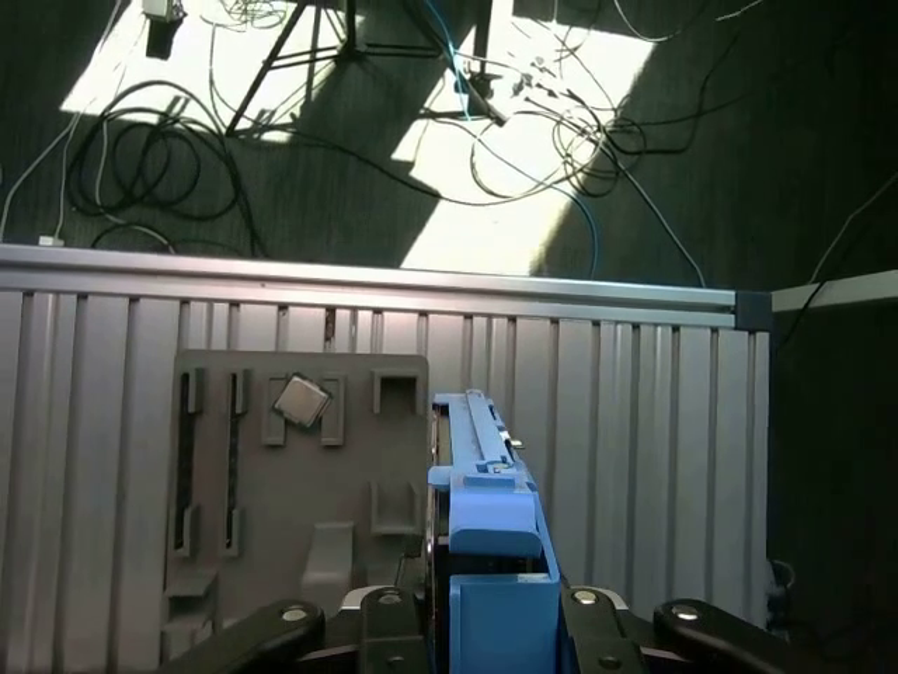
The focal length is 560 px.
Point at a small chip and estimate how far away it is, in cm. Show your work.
Location: (303, 400)
Endpoints: (284, 390), (322, 414)
Apparent size = sqrt((322 - 284)^2 + (414 - 390)^2) = 45 px
Physical size ≈ 3.6 cm
Depth = focal length * physical size / apparent size = 560 * 3.6 / 45 = 44.8 cm
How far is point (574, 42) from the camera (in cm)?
140.6
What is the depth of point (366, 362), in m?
0.47
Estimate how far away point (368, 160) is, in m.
1.33
